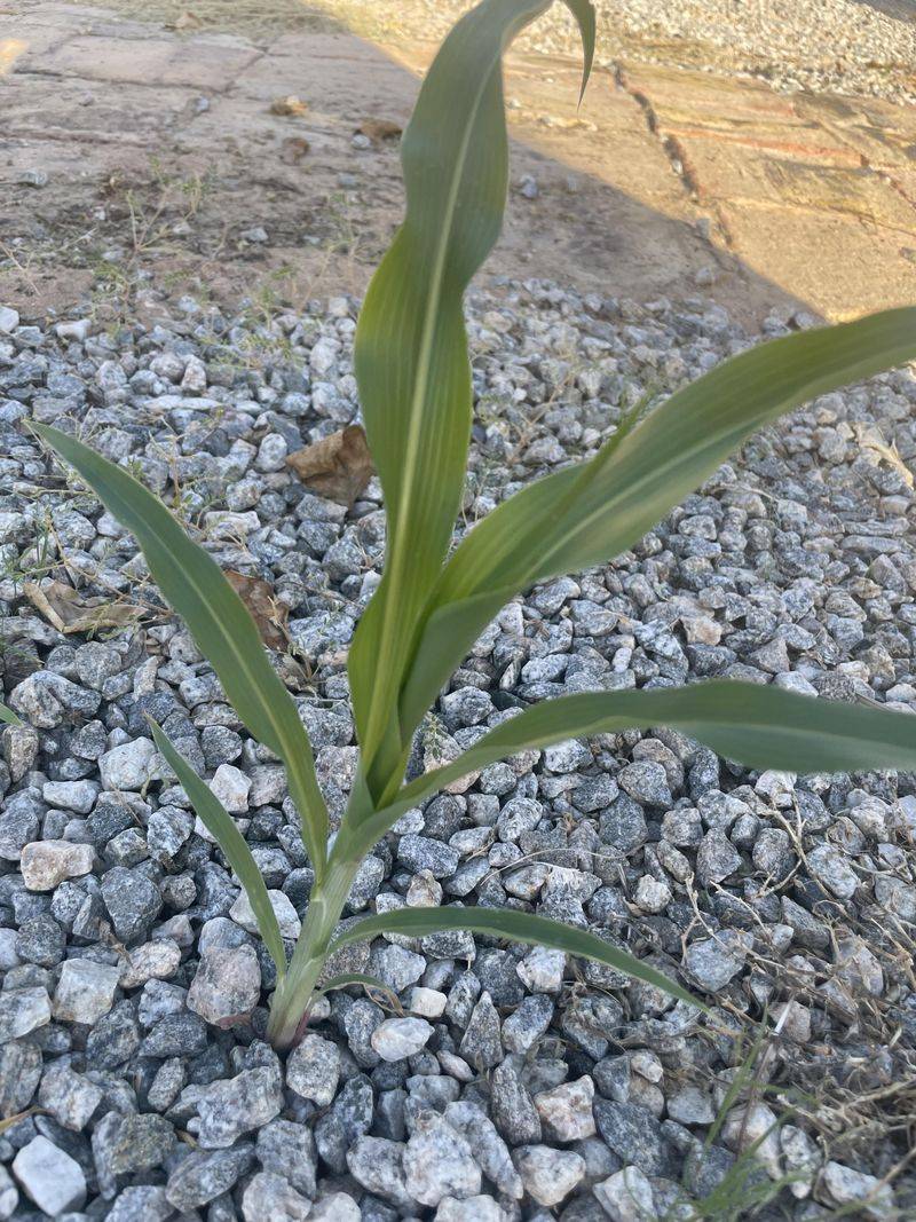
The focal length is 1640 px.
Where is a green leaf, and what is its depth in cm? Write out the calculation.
Pixel: (213, 625)
Endpoints: (37, 424), (323, 872)
Size in pixels = √((323 − 37)² + (872 − 424)²) = 532 px
Physical size ≈ 14.9 cm
Distance from the camera = focal length × physical size ÷ size in pixels = 1640 × 14.9 ÷ 532 = 45.9 cm
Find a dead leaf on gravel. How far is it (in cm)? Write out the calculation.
Pixel: (78, 607)
Endpoints: (23, 593), (135, 621)
Size in pixels = √((135 − 23)² + (621 − 593)²) = 115 px
Physical size ≈ 4.5 cm
Distance from the camera = focal length × physical size ÷ size in pixels = 1640 × 4.5 ÷ 115 = 64.2 cm
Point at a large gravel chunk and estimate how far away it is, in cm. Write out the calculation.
Pixel: (439, 1163)
Endpoints: (421, 1113), (451, 1196)
Size in pixels = √((451 − 421)² + (1196 − 1113)²) = 88 px
Physical size ≈ 2.5 cm
Distance from the camera = focal length × physical size ÷ size in pixels = 1640 × 2.5 ÷ 88 = 46.6 cm
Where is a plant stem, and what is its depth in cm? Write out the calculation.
Pixel: (309, 952)
Endpoints: (275, 1047), (344, 861)
Size in pixels = √((344 − 275)² + (1047 − 861)²) = 198 px
Physical size ≈ 5.7 cm
Distance from the camera = focal length × physical size ÷ size in pixels = 1640 × 5.7 ÷ 198 = 47.2 cm
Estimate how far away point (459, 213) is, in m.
0.411
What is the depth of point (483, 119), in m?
0.407
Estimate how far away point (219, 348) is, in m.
0.821
